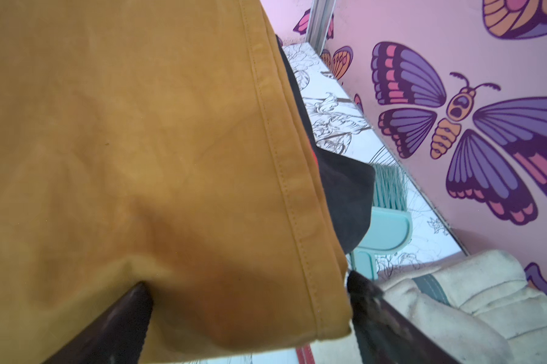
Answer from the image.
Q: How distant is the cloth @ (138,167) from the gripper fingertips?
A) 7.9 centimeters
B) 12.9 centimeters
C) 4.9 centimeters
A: A
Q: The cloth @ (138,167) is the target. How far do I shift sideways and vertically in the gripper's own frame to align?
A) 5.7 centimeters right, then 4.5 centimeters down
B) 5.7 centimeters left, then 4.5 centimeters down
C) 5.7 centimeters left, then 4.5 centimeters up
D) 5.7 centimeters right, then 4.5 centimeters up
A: C
